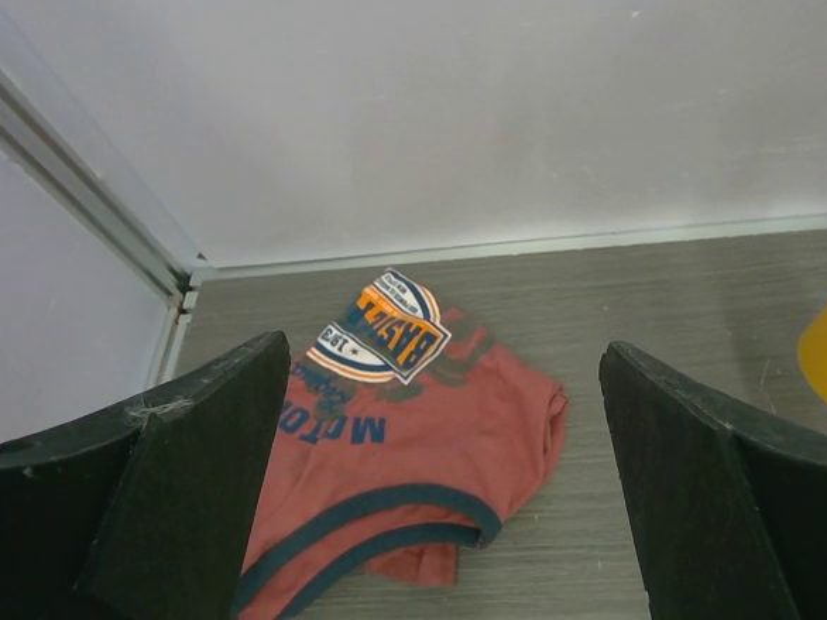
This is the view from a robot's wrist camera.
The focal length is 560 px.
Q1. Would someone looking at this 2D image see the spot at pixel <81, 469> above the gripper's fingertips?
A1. No.

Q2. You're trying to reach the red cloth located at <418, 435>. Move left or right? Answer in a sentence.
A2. I'm going with left.

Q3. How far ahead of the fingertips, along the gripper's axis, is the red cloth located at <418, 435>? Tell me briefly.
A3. About 4.4 in.

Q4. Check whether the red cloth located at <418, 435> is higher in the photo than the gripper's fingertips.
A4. No.

